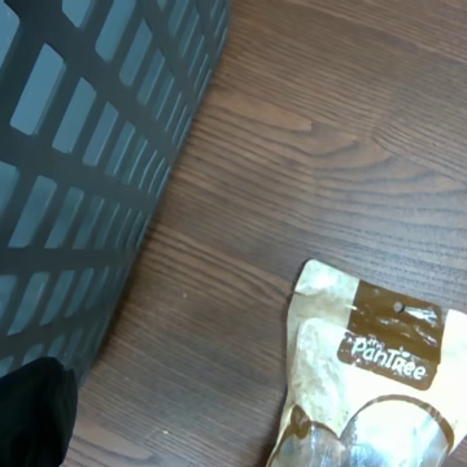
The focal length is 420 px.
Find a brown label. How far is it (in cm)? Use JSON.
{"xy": [392, 341], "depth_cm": 30.2}
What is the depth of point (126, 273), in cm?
30.4
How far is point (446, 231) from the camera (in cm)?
32.3
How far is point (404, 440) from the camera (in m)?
0.297
